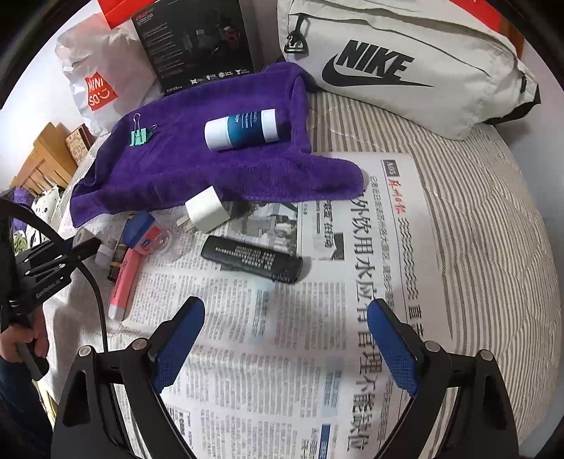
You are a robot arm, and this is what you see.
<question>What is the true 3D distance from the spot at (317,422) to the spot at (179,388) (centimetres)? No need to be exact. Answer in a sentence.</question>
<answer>That's roughly 10 centimetres.</answer>
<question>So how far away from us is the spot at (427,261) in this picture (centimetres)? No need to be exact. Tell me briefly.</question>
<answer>Somewhere near 15 centimetres.</answer>
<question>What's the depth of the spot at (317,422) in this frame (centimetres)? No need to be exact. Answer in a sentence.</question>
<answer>I'd say 11 centimetres.</answer>
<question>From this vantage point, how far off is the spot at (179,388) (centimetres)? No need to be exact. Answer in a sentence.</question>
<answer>Its depth is about 12 centimetres.</answer>
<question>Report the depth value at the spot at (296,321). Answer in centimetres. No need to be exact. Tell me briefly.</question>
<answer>14 centimetres, roughly.</answer>
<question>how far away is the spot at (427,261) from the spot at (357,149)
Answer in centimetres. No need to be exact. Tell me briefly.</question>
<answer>About 13 centimetres.</answer>
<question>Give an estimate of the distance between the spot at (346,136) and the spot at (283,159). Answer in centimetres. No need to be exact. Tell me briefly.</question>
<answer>approx 11 centimetres</answer>
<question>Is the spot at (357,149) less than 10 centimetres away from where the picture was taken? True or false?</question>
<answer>false</answer>
